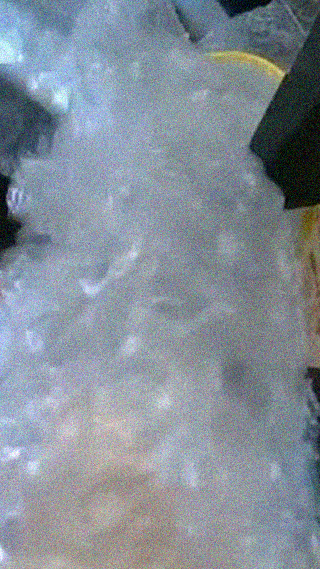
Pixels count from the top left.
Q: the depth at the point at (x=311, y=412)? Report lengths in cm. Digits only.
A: 6.7
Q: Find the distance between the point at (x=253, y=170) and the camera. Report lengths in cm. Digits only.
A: 9.0
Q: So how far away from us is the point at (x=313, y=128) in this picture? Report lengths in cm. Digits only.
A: 7.3
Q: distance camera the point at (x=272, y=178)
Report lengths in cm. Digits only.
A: 8.9
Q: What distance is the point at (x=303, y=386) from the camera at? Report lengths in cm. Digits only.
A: 7.8
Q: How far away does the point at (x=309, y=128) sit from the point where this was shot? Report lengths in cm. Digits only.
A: 7.3
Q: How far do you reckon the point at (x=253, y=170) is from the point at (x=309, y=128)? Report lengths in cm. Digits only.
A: 1.7
